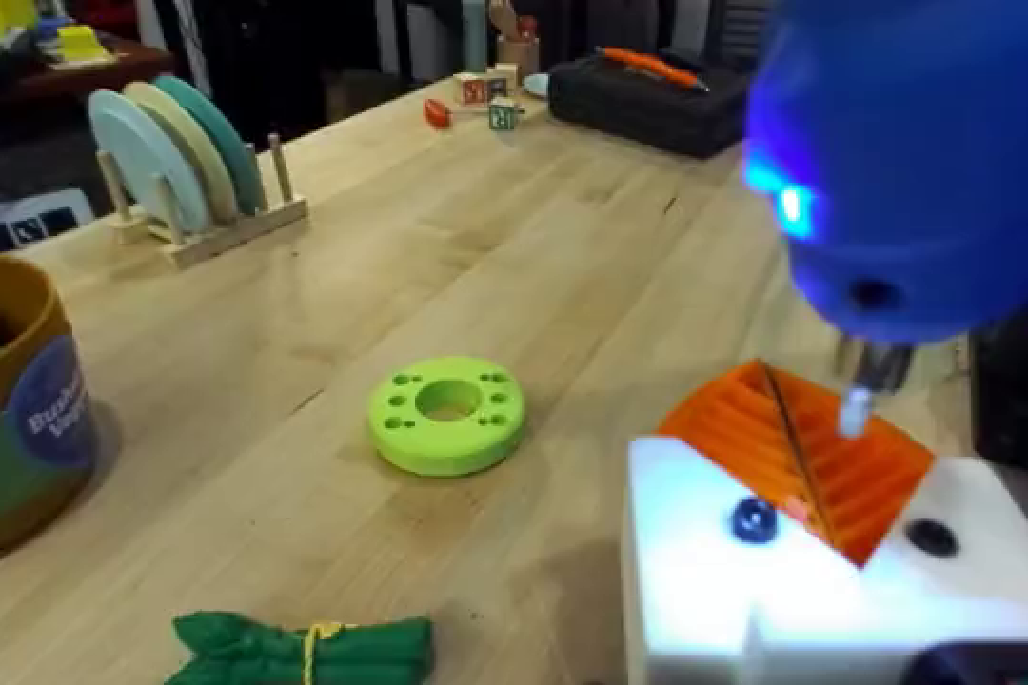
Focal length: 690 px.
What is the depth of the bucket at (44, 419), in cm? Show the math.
True span ~ 11.9 cm
Edge pixels: (46, 274), (46, 522)
Span in the image = 522 - 274 = 248 px
Distance from the camera = focal length * true span / span in the image = 690 * 11.9 / 248 = 33.1 cm
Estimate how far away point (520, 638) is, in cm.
30.4
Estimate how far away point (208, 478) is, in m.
0.367
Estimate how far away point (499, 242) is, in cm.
60.2
